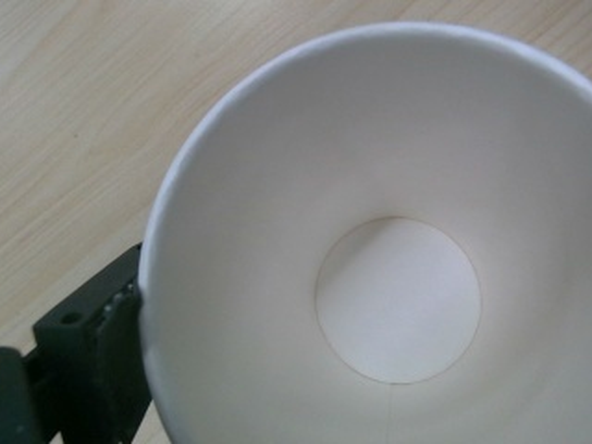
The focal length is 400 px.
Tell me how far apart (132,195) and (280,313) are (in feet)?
0.37

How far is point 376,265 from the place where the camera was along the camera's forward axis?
128 mm

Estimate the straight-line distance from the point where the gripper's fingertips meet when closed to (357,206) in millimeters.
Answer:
12

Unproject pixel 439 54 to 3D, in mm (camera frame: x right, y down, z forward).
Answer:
(24, -28, 64)

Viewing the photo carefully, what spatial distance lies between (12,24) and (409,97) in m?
0.24

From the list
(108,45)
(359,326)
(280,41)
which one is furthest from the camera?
(108,45)

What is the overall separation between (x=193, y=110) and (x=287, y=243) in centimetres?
11.3

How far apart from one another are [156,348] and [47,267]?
141mm

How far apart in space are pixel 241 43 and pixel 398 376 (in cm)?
16.0

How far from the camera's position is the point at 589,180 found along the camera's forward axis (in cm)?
6.4

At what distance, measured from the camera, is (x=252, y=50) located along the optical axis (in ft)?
0.62

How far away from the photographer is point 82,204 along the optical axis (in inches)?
7.39

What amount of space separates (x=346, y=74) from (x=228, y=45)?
0.462ft

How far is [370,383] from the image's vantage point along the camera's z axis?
11.5 cm

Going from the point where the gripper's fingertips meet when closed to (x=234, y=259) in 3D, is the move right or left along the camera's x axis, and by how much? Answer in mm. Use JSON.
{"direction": "left", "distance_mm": 34}

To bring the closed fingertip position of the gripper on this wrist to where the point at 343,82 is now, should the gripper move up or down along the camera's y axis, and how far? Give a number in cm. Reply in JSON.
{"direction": "up", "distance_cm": 3.2}

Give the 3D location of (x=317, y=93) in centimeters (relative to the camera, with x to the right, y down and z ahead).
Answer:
(0.4, -2.4, 7.3)

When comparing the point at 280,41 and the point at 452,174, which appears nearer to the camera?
the point at 452,174

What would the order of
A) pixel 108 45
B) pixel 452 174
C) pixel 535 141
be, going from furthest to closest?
pixel 108 45 → pixel 452 174 → pixel 535 141

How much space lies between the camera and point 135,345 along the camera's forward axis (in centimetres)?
7.0

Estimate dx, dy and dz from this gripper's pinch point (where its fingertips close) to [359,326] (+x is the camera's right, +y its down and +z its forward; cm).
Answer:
(-0.1, 2.6, 1.3)

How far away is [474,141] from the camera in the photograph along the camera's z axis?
0.08 metres

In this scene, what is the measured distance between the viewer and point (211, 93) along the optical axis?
0.19 metres

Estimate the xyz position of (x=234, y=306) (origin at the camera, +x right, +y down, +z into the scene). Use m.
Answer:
(-0.013, 0.018, 0.089)

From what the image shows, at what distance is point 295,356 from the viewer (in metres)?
0.10

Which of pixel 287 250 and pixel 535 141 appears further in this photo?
pixel 287 250

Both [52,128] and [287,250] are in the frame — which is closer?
[287,250]
